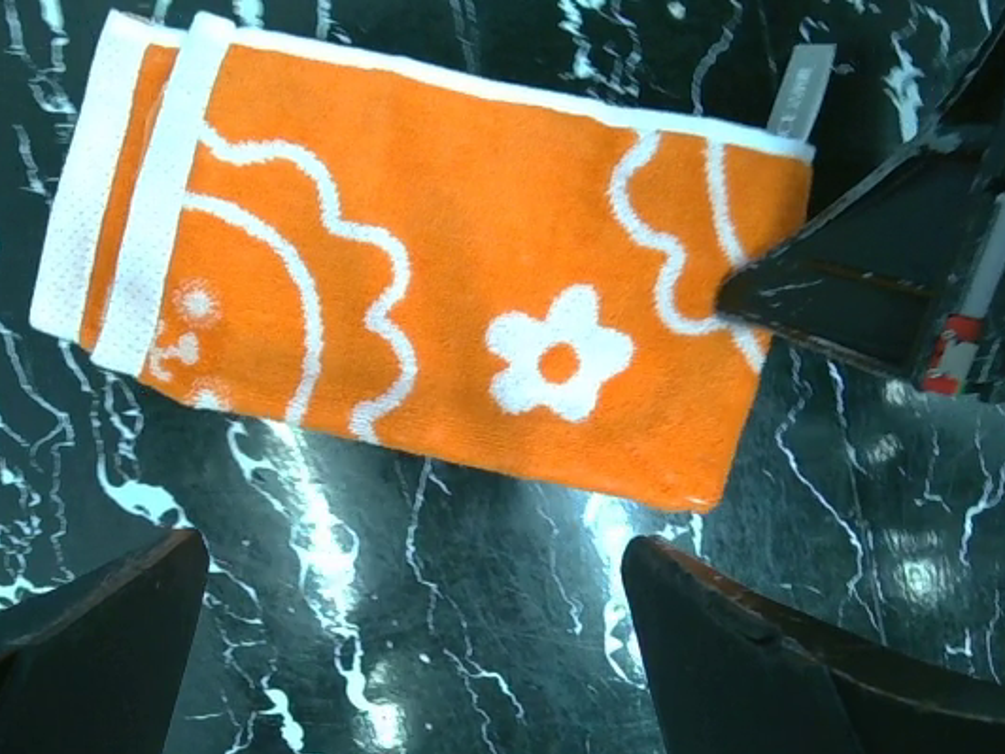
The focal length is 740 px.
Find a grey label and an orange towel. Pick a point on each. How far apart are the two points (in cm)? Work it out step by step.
Grey label: at (801, 95), depth ~ 25.2 cm
Orange towel: at (339, 240), depth ~ 25.5 cm
Difference across the image ~ 16.8 cm
Depth difference = 25.5 - 25.2 = 0.3 cm
Distance = sqrt(difference across the image**2 + depth difference**2) = sqrt(16.8**2 + 0.3**2) = 16.8 cm
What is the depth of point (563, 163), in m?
0.251
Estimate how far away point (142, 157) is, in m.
0.253
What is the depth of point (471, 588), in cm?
29.3
